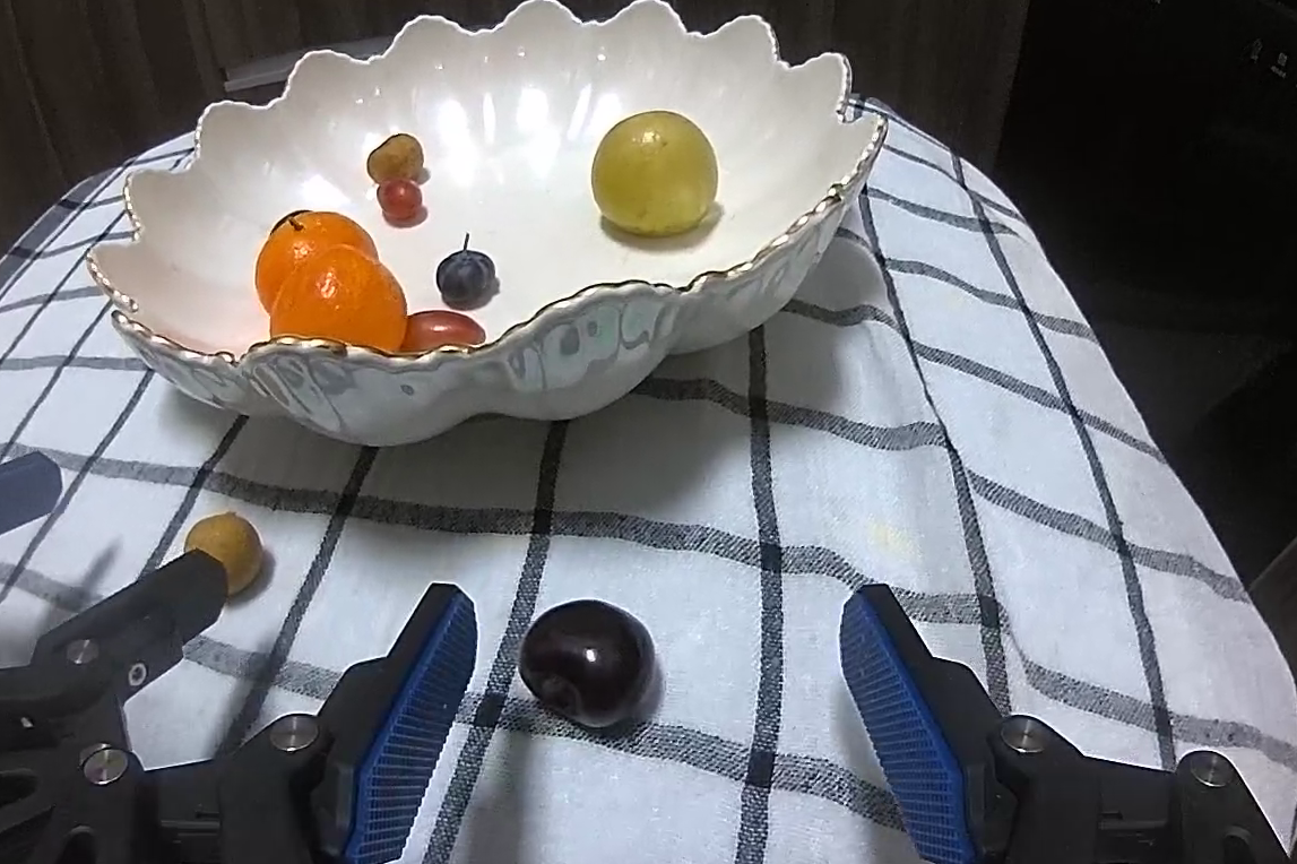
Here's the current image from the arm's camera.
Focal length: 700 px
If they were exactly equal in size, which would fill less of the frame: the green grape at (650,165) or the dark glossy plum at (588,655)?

the green grape

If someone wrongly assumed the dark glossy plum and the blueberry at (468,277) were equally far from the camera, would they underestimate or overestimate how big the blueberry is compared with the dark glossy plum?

underestimate

